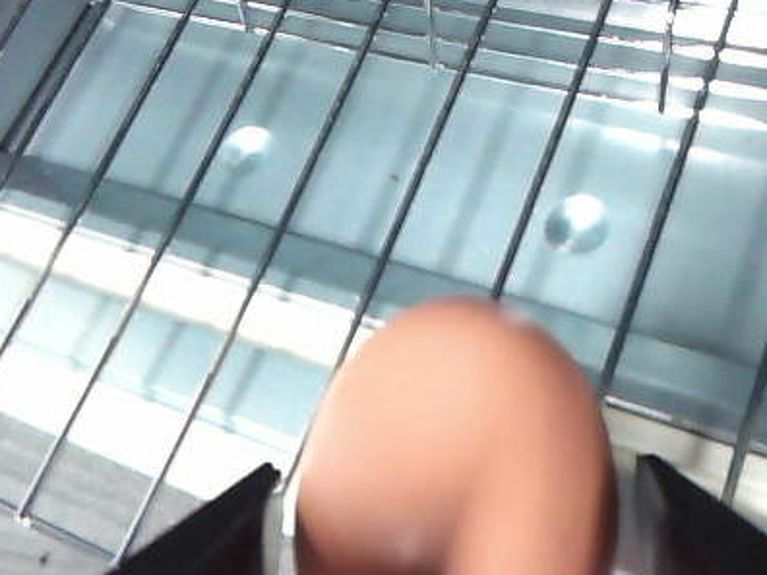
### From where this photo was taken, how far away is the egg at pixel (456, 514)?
Approximately 0.102 m.

